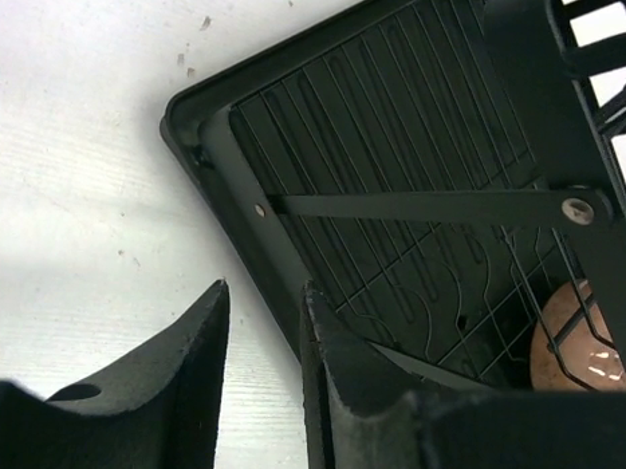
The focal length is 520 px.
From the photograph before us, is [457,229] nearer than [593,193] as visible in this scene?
No

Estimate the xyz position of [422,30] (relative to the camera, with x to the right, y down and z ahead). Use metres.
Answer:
(0.086, -0.161, 0.414)

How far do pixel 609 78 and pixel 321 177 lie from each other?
39.0 cm

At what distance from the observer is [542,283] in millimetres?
470

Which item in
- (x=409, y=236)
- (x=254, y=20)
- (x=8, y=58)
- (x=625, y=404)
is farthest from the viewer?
(x=409, y=236)

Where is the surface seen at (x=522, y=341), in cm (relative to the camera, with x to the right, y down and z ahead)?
(18.1, 9.2, 46.0)

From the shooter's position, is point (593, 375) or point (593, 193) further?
point (593, 375)

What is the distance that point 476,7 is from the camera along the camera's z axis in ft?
1.45

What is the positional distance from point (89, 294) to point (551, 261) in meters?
0.39

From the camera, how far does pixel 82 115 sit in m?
0.33

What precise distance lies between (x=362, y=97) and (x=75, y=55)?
0.656ft

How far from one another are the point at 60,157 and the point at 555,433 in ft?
1.12

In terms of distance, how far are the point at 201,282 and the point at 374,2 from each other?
9.32 inches

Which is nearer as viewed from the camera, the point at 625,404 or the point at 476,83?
the point at 625,404

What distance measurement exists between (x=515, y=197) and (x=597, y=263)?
27 mm

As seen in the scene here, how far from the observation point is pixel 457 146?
442 millimetres

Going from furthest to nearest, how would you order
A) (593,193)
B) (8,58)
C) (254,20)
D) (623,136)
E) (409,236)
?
(623,136) → (409,236) → (254,20) → (8,58) → (593,193)

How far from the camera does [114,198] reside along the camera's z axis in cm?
33.8

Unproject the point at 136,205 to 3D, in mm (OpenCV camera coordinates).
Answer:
(-119, -19, 345)

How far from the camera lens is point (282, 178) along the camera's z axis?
0.36 meters

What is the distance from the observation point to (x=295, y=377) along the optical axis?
16.13 inches

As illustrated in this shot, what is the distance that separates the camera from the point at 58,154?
32.0 centimetres

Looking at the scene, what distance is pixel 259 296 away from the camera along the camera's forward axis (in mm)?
392
